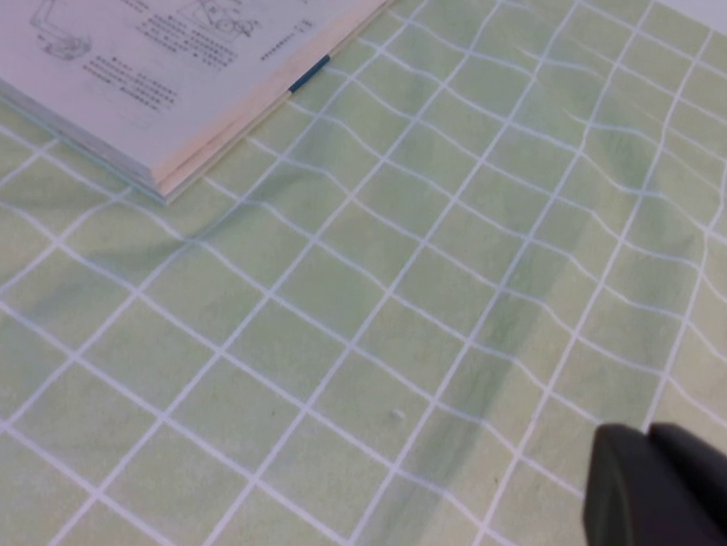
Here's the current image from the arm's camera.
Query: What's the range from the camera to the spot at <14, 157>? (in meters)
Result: 0.356 m
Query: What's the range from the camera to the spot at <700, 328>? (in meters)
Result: 0.387 m
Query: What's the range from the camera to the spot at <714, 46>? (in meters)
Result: 0.529 m
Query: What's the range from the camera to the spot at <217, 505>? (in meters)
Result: 0.287 m
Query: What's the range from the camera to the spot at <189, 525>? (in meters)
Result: 0.281 m
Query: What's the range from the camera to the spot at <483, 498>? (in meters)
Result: 0.312 m
